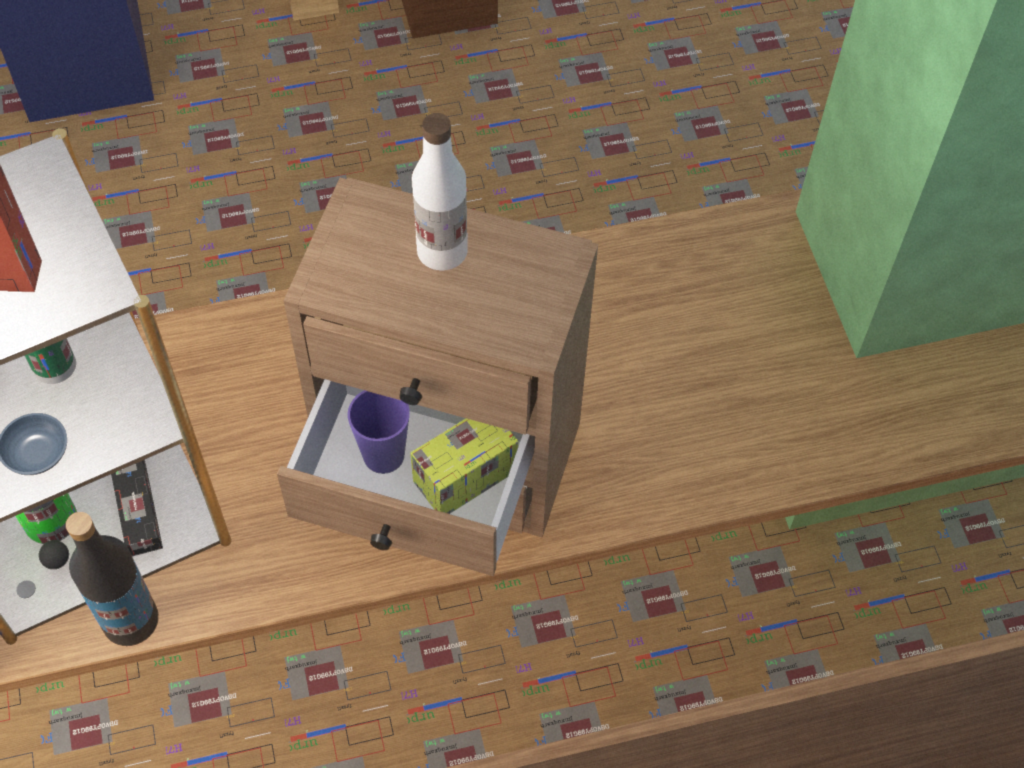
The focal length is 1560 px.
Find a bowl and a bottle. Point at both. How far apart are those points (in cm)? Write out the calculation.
Bowl: pixel (32, 444), depth ≈ 186.9 cm
Bottle: pixel (440, 198), depth ≈ 172.1 cm
Offset across the image ≈ 56.8 cm
Depth offset = 186.9 − 172.1 = 14.8 cm
Straight-line distance = √(offset across the image² + depth offset²) = √(56.8² + 14.8²) = 58.7 cm
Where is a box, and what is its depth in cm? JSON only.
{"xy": [136, 509], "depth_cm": 211.8}
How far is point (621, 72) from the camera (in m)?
3.372
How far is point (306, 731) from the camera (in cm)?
263.0
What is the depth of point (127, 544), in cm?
209.1
